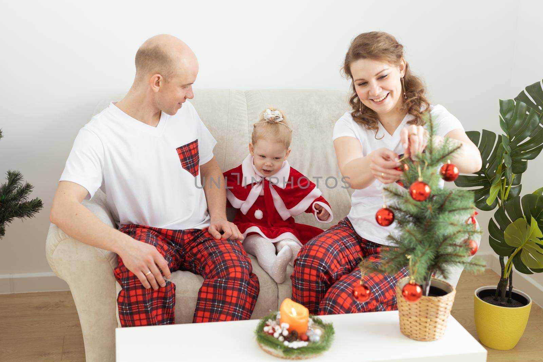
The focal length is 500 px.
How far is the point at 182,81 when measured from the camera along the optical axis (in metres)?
1.72

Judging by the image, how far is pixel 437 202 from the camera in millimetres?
1089

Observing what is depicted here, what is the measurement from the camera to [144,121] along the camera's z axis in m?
1.78

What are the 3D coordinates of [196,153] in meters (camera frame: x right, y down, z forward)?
(-0.29, -0.11, 1.93)

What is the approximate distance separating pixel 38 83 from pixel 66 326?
1105 millimetres

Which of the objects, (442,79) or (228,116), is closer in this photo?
(228,116)

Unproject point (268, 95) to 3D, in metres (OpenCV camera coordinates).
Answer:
(-0.01, -0.39, 2.25)

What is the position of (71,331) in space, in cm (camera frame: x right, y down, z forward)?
(-85, 64, 212)

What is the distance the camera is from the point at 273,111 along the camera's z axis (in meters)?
1.99

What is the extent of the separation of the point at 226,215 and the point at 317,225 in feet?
1.30

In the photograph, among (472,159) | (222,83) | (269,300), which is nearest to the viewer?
(472,159)

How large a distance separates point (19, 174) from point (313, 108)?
1283 millimetres

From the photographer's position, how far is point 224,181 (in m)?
2.03

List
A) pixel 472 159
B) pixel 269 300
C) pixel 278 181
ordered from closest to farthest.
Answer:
1. pixel 472 159
2. pixel 269 300
3. pixel 278 181

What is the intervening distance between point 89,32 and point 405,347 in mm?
1922

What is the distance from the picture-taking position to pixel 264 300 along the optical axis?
1.70m

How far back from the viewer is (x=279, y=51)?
2.46 m

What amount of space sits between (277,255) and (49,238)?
2.53 ft

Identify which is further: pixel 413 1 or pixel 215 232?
pixel 413 1

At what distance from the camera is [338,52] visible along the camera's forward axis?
98.5 inches

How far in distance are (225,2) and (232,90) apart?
0.43 meters

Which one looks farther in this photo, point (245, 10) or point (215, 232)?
point (245, 10)

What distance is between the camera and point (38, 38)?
223 cm
